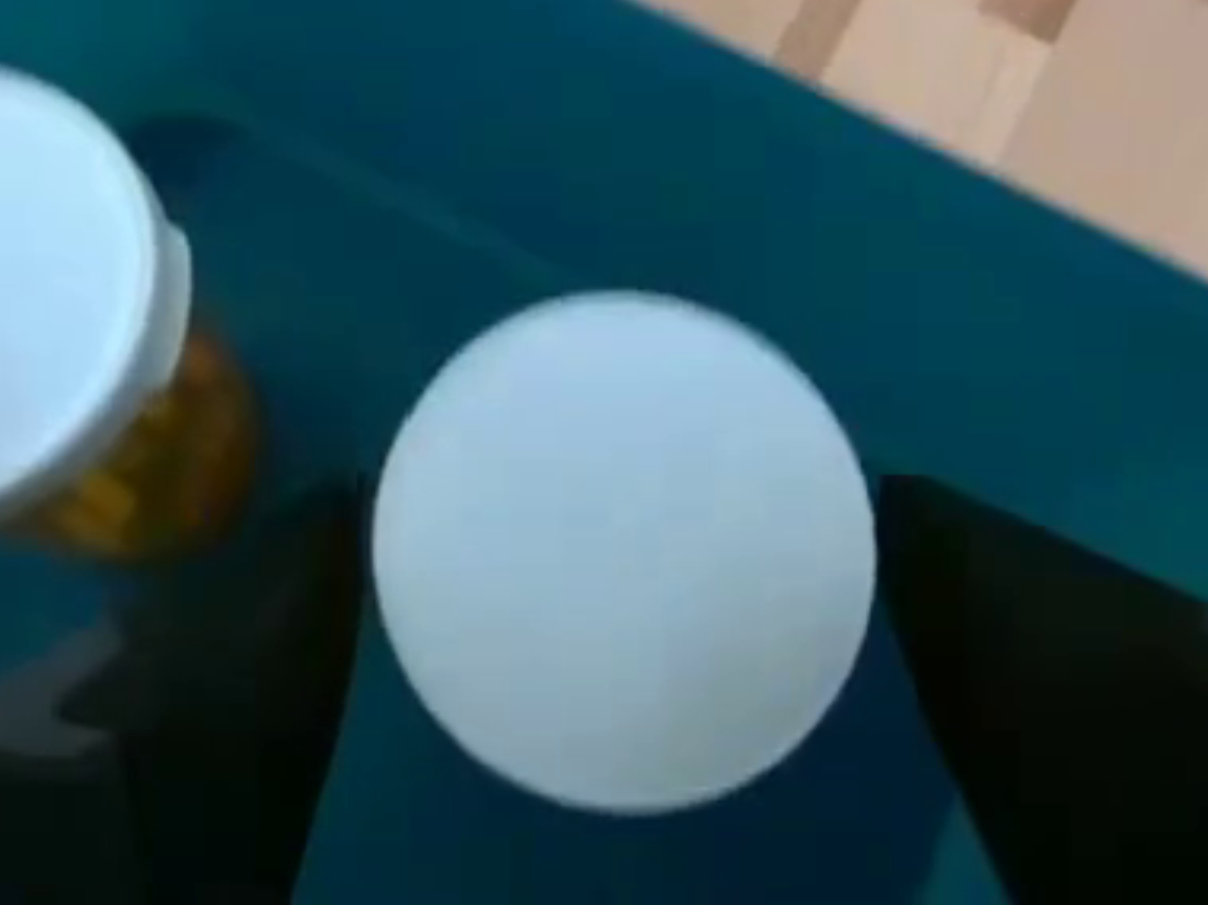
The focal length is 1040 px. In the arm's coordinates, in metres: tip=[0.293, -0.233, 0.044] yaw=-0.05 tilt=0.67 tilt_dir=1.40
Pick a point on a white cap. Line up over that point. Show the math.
White cap: at (626, 556)
Going straight down, the gripper lands at: (614, 525)
Offset right in the picture ≈ -0.002 m
Offset up in the picture ≈ -0.004 m
Picture right, in the arm's axes = (cos(yaw), sin(yaw)) = (cos(-0.05), sin(-0.05)) = (0.999, -0.050)
Picture up, in the arm's axes = (-sin(yaw), cos(yaw)) = (0.050, 0.999)
Move = offset right × picture right + offset up × picture up = -0.002 × (0.999, -0.050) + (-0.004) × (0.050, 0.999) = (-0.002, -0.004) m
New position = tip + move = (0.293, -0.233) + (-0.002, -0.004) = (0.291, -0.237) m
Distance to move = √((-0.002)² + (-0.004)²) = 0.004 m
Lined up already (within 0.02 m)? 0.004 < 0.02, so yes
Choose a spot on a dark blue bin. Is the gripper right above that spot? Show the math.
Dark blue bin: at (505, 144)
Going straight down, the gripper lands at: (614, 525)
Offset right in the picture ≈ -0.010 m
Offset up in the picture ≈ 0.059 m
Picture right, in the arm's axes = (cos(yaw), sin(yaw)) = (cos(-0.05), sin(-0.05)) = (0.999, -0.050)
Picture up, in the arm's axes = (-sin(yaw), cos(yaw)) = (0.050, 0.999)
Move = offset right × picture right + offset up × picture up = -0.010 × (0.999, -0.050) + 0.059 × (0.050, 0.999) = (-0.007, 0.059) m
New position = tip + move = (0.293, -0.233) + (-0.007, 0.059) = (0.286, -0.174) m
Distance to move = √((-0.007)² + 0.059²) = 0.059 m
Lined up (within 0.02 m)? 0.059 ≥ 0.02, so no
